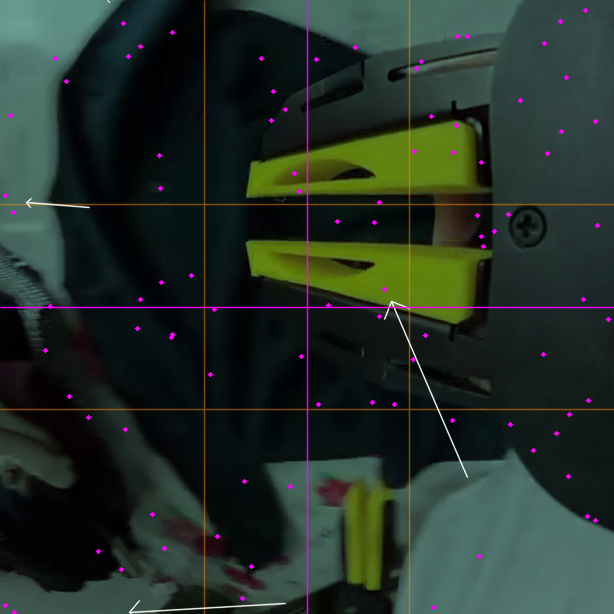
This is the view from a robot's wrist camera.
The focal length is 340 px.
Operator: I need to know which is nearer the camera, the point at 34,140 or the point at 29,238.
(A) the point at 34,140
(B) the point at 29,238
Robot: (A)
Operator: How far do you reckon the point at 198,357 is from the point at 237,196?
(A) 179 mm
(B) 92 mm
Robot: (A)
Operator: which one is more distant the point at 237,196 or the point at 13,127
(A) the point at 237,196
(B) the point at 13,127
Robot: (B)
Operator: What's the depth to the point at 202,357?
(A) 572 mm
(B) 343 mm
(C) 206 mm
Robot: (B)
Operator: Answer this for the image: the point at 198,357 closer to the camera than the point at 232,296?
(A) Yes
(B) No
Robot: (B)
